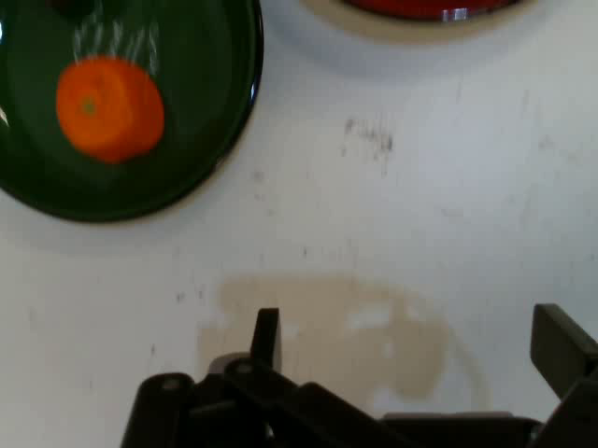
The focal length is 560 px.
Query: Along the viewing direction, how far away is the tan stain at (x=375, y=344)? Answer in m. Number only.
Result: 0.388
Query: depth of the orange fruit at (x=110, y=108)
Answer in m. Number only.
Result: 0.352
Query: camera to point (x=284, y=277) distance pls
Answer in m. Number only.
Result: 0.394
